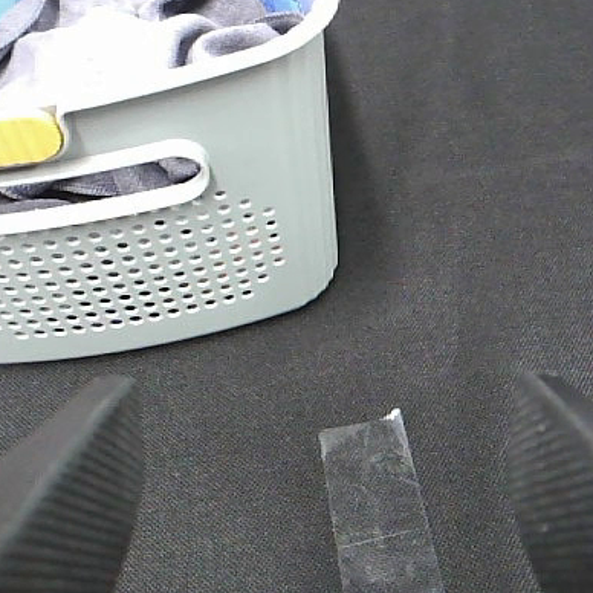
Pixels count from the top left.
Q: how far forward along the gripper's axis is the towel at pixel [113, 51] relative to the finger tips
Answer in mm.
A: roughly 332 mm
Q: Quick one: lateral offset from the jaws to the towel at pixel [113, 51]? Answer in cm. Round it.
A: 11 cm left
